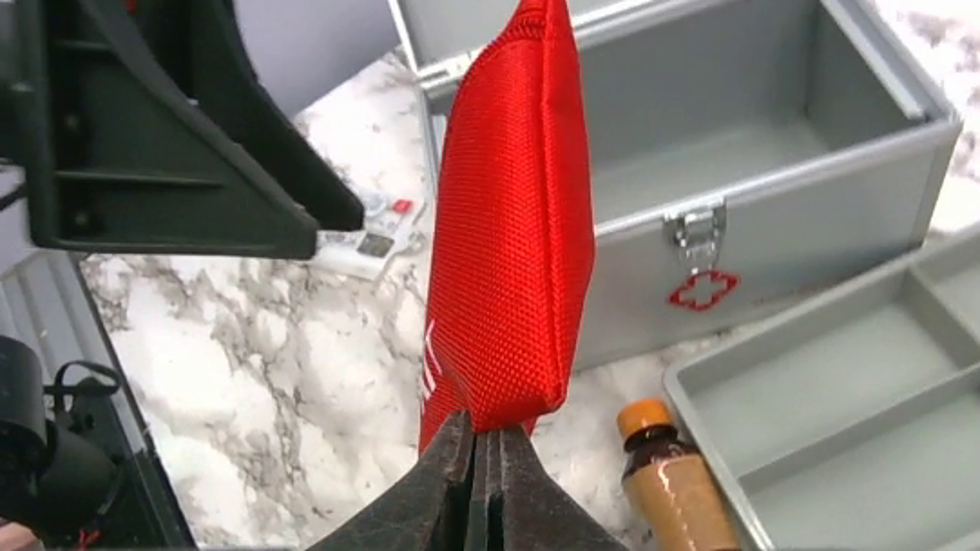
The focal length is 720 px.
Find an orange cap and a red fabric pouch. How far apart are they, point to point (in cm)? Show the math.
Orange cap: pixel (638, 415), depth ≈ 37.2 cm
Red fabric pouch: pixel (513, 256), depth ≈ 13.6 cm
Offset across the image ≈ 8.6 cm
Depth offset = 37.2 - 13.6 = 23.6 cm
Total distance = √(offset across the image² + depth offset²) = √(8.6² + 23.6²) = 25.1 cm
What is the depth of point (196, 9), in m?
0.29
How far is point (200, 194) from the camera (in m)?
0.23
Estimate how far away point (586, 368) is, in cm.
43.7
